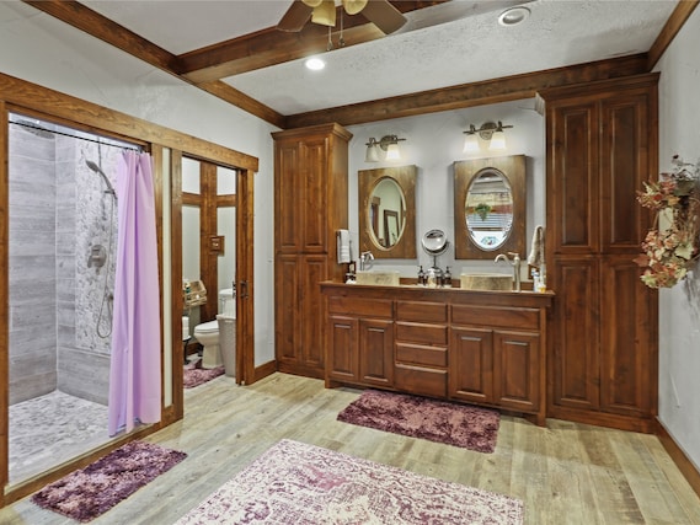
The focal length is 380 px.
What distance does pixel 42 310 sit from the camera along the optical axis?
3507 millimetres

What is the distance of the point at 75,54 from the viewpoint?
232cm

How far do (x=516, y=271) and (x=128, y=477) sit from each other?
10.0 ft

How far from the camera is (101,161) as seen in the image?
3.30 metres

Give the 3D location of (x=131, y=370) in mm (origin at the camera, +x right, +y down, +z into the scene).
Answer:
(-1491, 739, 2598)

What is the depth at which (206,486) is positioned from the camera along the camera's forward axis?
215 centimetres

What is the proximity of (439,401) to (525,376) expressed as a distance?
0.76 metres

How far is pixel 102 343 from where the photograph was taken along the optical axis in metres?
3.34

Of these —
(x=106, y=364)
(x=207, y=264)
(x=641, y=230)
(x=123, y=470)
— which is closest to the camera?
(x=123, y=470)

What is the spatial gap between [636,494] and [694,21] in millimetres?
2637

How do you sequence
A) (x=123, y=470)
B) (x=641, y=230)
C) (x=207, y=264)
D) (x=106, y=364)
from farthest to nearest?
(x=207, y=264)
(x=106, y=364)
(x=641, y=230)
(x=123, y=470)

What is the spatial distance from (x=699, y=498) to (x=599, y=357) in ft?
3.33

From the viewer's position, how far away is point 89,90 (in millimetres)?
2387

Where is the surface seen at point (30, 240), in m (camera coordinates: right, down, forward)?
(-2.86, -0.20, 3.42)

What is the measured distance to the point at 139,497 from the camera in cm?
206

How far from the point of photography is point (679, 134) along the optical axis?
7.62 ft

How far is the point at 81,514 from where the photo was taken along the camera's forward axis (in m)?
1.91

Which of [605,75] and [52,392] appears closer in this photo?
[605,75]

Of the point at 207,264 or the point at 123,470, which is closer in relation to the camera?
the point at 123,470

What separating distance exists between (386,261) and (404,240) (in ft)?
0.96

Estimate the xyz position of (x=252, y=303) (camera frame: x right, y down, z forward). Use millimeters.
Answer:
(-975, 409, 3819)

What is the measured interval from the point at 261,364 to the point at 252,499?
6.42ft

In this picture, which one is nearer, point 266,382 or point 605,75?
point 605,75
